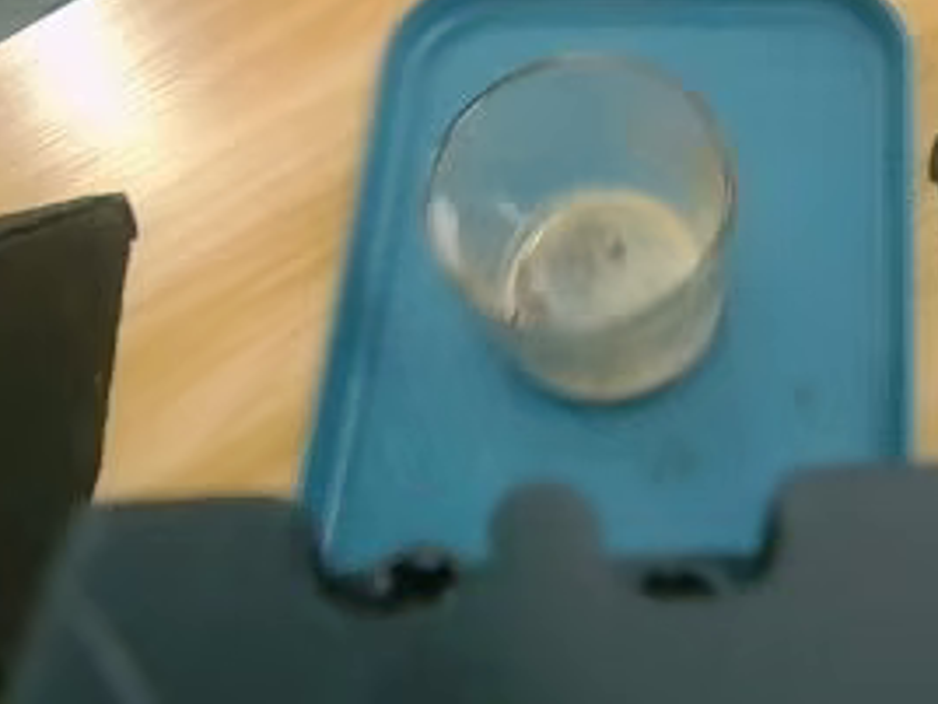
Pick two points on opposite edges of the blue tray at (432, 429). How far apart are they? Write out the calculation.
True size ≈ 16.9 cm
Opposite edges: (345, 272), (908, 264)
Size in pixels = √((908 - 345)² + (272 - 264)²) = 563 px
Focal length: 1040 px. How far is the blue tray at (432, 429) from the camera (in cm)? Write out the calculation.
Distance from the camera = focal length × true size / size in pixels = 1040 × 16.9 / 563 = 31.2 cm
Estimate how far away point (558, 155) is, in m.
0.33
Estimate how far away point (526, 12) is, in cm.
35.2
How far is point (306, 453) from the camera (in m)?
0.30
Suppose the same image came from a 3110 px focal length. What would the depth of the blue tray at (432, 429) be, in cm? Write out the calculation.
Distance from the camera = focal length × true size / size in pixels = 3110 × 16.9 / 563 = 93.4 cm
